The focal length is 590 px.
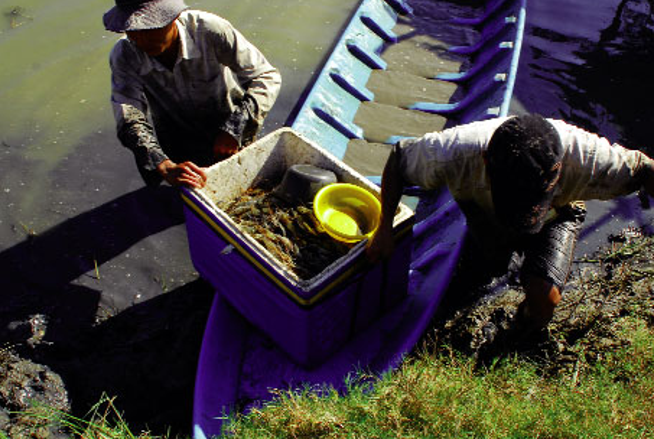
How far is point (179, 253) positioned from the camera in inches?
195

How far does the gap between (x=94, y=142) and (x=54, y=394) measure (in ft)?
9.35

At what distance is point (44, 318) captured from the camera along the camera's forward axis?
4373 millimetres

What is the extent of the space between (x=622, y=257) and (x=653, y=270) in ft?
1.78

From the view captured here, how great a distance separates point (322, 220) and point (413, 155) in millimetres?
602

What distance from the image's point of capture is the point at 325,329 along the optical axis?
3.21 metres

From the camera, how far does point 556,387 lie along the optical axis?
124 inches

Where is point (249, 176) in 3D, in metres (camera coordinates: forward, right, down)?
(3.62, -0.48, -0.26)

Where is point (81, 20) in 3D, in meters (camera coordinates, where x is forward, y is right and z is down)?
(7.10, -2.97, -2.40)

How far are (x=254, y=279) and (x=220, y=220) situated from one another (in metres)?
0.36

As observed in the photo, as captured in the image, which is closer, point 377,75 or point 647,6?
point 377,75

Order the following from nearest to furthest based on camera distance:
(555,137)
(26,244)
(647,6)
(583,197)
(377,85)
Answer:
(555,137) → (583,197) → (26,244) → (377,85) → (647,6)

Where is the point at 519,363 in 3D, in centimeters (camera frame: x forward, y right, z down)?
(341, 110, 82)

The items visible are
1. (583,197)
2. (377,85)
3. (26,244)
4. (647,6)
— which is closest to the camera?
(583,197)

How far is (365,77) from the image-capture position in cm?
596

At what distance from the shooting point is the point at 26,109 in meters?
6.14

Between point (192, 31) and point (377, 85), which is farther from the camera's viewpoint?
point (377, 85)

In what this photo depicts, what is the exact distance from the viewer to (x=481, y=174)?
3057 mm

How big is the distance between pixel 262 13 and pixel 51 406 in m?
5.35

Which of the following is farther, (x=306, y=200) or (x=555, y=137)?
(x=306, y=200)

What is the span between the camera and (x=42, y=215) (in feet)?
17.0

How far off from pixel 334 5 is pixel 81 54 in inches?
125

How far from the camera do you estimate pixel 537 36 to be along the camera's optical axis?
293 inches
